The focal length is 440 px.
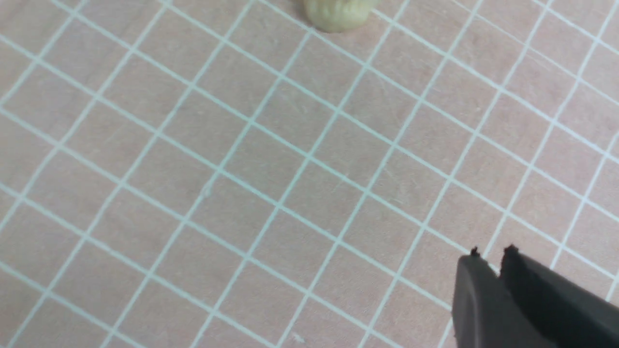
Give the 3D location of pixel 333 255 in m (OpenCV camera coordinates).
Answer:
(0.010, 0.050, 0.297)

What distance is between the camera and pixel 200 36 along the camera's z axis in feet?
1.019

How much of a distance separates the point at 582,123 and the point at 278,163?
230 millimetres

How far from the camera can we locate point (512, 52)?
0.334m

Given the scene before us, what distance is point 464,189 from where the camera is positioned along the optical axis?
31.4 cm

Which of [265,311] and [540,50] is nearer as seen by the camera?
[265,311]

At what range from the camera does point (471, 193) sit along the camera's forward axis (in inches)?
12.37

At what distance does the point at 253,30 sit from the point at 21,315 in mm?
240

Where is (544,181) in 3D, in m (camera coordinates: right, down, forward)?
(0.165, -0.001, 0.322)

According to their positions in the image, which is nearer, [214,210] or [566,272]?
[214,210]

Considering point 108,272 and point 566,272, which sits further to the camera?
point 566,272

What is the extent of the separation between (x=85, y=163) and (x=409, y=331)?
242mm

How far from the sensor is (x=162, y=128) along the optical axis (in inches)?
11.72

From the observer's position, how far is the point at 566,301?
0.087m

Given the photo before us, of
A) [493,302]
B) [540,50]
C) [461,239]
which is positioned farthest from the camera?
[540,50]

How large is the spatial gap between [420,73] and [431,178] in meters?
0.079

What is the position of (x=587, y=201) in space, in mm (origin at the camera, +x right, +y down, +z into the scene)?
(197, 14, 323)

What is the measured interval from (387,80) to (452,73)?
0.050 m

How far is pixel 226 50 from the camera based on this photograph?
0.311 meters

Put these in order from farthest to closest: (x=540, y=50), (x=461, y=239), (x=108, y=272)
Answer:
(x=540, y=50), (x=461, y=239), (x=108, y=272)

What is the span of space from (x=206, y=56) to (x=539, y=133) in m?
0.249

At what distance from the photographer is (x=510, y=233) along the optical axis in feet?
1.028

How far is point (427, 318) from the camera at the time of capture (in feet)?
0.978
